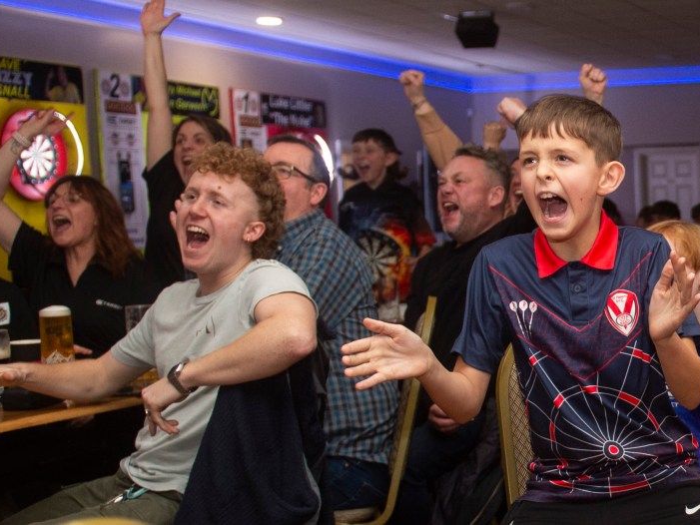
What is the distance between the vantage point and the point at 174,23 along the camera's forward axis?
24.9ft

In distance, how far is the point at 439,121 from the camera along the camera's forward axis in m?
5.36

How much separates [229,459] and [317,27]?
623 cm

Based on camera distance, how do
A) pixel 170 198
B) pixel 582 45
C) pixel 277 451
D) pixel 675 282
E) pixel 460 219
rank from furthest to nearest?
pixel 582 45 > pixel 170 198 > pixel 460 219 > pixel 277 451 > pixel 675 282

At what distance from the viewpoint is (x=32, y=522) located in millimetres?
2790

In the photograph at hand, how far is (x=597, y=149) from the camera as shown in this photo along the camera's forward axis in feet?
7.27

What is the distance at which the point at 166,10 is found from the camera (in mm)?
7304

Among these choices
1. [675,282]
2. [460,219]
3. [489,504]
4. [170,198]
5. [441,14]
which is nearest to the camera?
[675,282]

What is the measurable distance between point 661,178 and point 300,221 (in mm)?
9302

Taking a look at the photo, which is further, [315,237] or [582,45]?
[582,45]

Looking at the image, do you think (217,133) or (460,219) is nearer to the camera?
(460,219)

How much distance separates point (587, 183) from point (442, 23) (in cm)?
610

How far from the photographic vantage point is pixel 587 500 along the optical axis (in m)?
2.18

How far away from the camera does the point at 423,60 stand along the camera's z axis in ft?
33.8

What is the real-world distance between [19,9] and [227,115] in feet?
6.70

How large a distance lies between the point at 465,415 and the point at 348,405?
105 centimetres

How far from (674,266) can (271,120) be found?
6896 millimetres

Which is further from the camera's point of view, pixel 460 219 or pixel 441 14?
pixel 441 14

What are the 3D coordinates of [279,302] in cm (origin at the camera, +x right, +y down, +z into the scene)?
(-18, 10, 258)

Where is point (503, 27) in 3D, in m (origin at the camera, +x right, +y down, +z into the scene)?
(1.23, -1.88, 8.27)

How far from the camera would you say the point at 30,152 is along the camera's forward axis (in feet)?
20.6

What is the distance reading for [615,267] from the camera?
2.22m

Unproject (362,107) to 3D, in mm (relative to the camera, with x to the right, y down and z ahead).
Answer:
(125, -1488, 9932)
